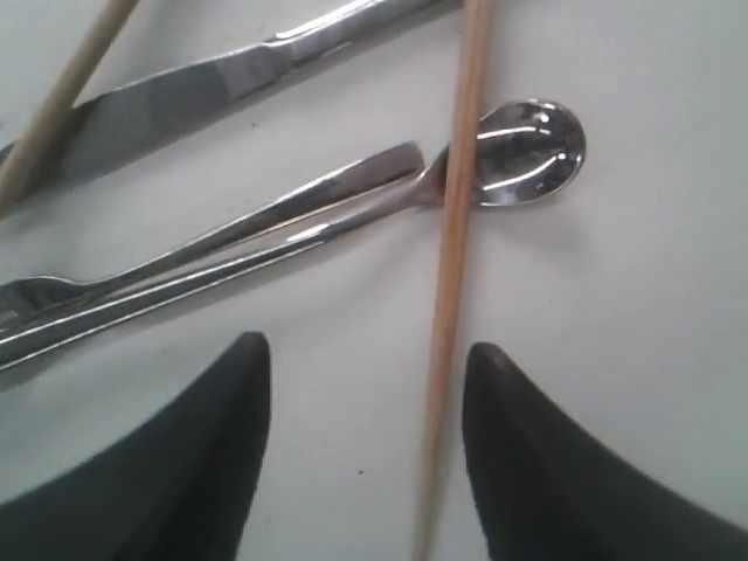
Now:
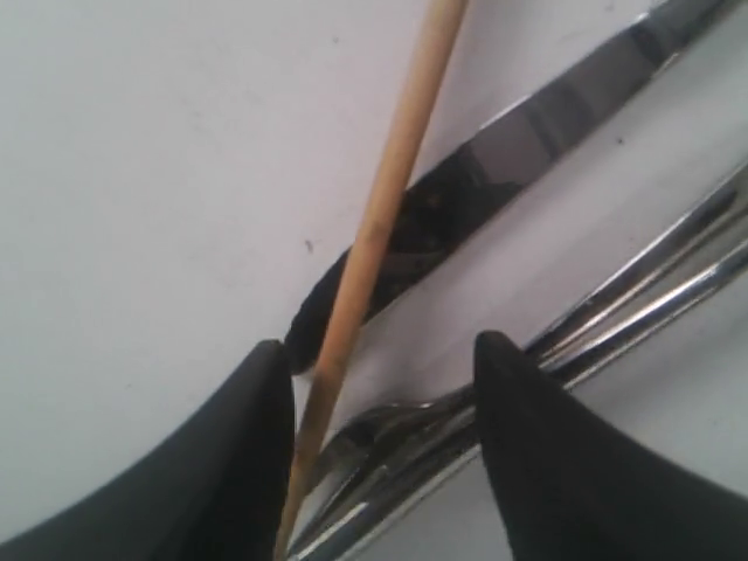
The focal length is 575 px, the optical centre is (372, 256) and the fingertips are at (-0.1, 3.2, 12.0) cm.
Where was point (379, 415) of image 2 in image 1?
[35, 282]
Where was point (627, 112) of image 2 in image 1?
[261, 103]
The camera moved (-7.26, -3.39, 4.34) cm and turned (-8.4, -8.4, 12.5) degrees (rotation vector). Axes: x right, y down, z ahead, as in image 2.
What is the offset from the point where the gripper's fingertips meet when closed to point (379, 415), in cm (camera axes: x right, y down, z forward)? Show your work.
Match in image 1: (35, 282)
Lens distortion: small
Corrected for the turn = (35, 282) rotated by (8.4, 8.4, -12.5) degrees = (144, 258)
Disparity in x = 144 − 379 = -235 px
Pixels from centre = 144 − 372 = -228 px
Depth = (focal length × move right − pixels from centre × move ahead) / disparity = (575 × (-7.26) − (-228) × 4.34) / (-235) = (-4174.5 − (-989.52)) / (-235) = -3184.98 / (-235) = 13.6 cm
Right of the camera = (x − centre x) × depth / focal length = (379 − 372) × 13.6 / 575 = 0.2 cm
Down from the camera = (y − centre y) × depth / focal length = (415 − 256) × 13.6 / 575 = 3.8 cm
Offset = (right, down, depth) − fingertips = (0.2, 3.8, 13.6) − (-0.1, 3.2, 12.0) = (0.3, 0.6, 1.6) cm
Would closing now pinch that exact spot? maybe
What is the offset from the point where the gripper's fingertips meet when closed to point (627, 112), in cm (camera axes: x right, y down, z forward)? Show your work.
Match in image 1: (261, 103)
Lens distortion: small
Corrected for the turn = (261, 103) rotated by (8.4, 8.4, -12.5) degrees = (302, 33)
Disparity in x = 302 − 627 = -325 px
Pixels from centre = 302 − 372 = -70 px
Depth = (focal length × move right − pixels from centre × move ahead) / disparity = (575 × (-7.26) − (-70) × 4.34) / (-325) = (-4174.5 − (-303.8)) / (-325) = -3870.7 / (-325) = 11.9 cm
Right of the camera = (x − centre x) × depth / focal length = (627 − 372) × 11.9 / 575 = 5.3 cm
Down from the camera = (y − centre y) × depth / focal length = (112 − 256) × 11.9 / 575 = -3.0 cm
Offset = (right, down, depth) − fingertips = (5.3, -3.0, 11.9) − (-0.1, 3.2, 12.0) = (5.4, -6.2, -0.1) cm
Would closing now pinch that exact spot? no
